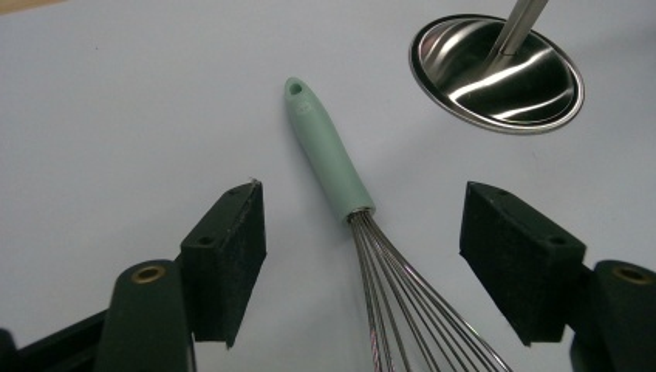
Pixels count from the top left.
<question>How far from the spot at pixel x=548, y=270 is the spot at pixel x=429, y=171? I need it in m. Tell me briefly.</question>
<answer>Close to 0.165m.</answer>
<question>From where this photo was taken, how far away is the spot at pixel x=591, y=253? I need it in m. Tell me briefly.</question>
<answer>Close to 0.204m.</answer>
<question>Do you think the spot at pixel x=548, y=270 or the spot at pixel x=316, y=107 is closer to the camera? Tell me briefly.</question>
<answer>That would be the spot at pixel x=548, y=270.</answer>
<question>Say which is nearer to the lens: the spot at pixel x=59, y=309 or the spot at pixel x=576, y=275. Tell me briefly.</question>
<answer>The spot at pixel x=576, y=275 is closer to the camera.</answer>
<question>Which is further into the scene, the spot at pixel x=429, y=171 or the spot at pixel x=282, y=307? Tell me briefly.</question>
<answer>The spot at pixel x=429, y=171 lies farther out.</answer>
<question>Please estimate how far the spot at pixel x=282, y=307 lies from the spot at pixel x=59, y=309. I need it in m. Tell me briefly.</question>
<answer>0.115m</answer>
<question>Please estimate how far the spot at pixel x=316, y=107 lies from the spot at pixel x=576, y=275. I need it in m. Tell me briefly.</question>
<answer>Estimated: 0.181m.</answer>
